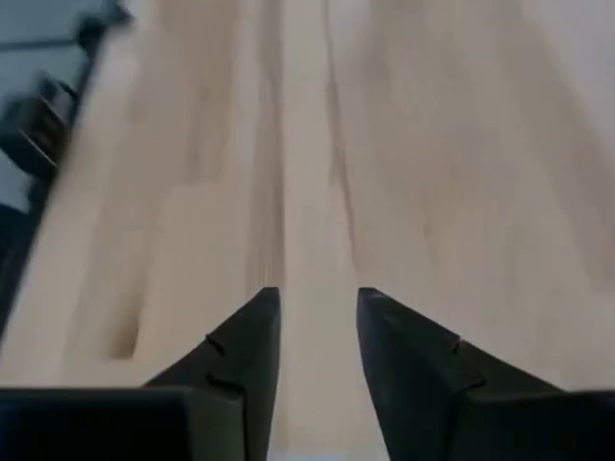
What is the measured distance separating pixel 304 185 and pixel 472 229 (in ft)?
0.382

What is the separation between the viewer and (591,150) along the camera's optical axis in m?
0.309

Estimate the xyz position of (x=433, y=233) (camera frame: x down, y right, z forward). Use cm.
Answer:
(0.2, 8.2, 27.8)

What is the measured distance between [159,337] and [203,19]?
32.4cm

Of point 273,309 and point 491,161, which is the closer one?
point 273,309

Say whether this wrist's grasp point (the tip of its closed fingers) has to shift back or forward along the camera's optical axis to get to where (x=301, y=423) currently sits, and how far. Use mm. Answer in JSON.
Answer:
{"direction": "forward", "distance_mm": 112}

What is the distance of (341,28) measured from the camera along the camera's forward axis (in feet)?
1.293

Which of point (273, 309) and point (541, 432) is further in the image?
point (273, 309)

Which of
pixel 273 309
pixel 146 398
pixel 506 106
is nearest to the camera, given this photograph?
pixel 146 398

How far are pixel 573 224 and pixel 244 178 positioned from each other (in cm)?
22.2

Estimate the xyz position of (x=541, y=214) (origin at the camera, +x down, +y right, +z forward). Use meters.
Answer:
(-0.010, 0.152, 0.283)

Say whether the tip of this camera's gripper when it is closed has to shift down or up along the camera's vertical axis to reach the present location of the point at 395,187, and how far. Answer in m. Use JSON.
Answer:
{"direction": "up", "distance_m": 0.049}

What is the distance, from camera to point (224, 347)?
0.070 meters

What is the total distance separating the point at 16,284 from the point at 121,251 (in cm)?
7.4

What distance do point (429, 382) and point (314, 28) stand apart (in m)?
0.394

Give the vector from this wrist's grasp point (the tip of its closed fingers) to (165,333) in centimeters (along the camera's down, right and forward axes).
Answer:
(4.4, -8.9, 13.8)

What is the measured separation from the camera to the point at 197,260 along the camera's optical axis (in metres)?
0.273

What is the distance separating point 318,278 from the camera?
26.4cm

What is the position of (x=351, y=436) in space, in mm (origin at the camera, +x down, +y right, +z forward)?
(108, 23, 218)

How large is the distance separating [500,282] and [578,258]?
0.171 ft

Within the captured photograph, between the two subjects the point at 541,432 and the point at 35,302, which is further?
the point at 35,302

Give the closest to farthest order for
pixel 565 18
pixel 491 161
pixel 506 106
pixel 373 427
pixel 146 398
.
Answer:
pixel 146 398
pixel 373 427
pixel 491 161
pixel 506 106
pixel 565 18

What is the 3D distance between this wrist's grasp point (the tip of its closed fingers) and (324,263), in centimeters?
16.0

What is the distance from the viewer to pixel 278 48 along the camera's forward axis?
38.4 centimetres

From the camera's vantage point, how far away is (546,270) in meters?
0.263

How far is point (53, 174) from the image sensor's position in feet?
1.034

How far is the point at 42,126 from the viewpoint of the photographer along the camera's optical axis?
0.978 ft
